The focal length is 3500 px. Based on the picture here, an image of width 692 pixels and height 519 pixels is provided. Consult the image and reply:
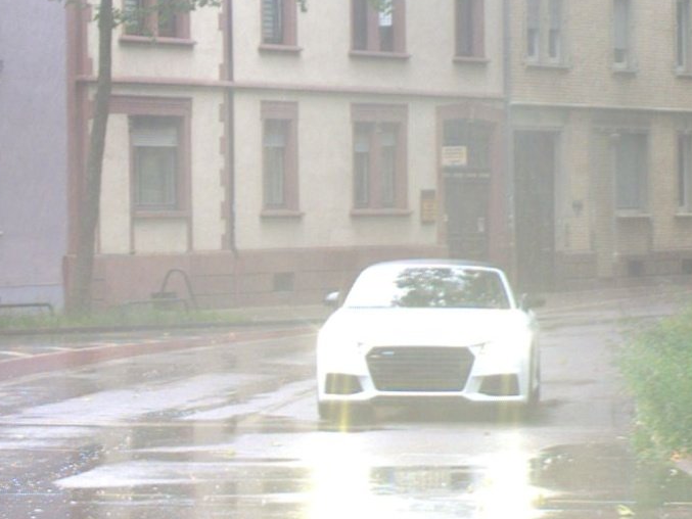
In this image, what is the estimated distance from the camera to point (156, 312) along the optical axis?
60004 millimetres

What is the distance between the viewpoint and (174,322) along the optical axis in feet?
196

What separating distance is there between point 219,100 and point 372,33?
6034 mm

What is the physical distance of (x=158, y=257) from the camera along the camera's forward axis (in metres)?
66.1

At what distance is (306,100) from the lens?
7071 cm

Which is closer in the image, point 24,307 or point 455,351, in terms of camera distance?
point 455,351

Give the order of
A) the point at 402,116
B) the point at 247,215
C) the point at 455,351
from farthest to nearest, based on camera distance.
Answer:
the point at 402,116, the point at 247,215, the point at 455,351

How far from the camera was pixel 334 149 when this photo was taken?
235ft

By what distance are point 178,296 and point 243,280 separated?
24.7 ft

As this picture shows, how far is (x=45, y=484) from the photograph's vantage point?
2507 inches

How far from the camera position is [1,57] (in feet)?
205

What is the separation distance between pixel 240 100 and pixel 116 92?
4143mm

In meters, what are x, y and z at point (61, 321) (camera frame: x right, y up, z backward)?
(-4.65, -1.01, -57.37)

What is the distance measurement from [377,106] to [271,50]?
13.9 ft

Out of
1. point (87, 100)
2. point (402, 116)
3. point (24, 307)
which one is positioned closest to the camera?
point (24, 307)

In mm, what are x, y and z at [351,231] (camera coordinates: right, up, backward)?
(102, 570, -72124)

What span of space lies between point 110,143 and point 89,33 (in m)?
2.11

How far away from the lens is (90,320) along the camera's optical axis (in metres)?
58.1

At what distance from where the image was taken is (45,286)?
63.4m

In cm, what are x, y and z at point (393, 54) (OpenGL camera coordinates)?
(99, 427, -7354)

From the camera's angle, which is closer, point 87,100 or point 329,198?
point 87,100

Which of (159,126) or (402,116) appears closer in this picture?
(159,126)

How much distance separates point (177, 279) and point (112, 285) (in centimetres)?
685
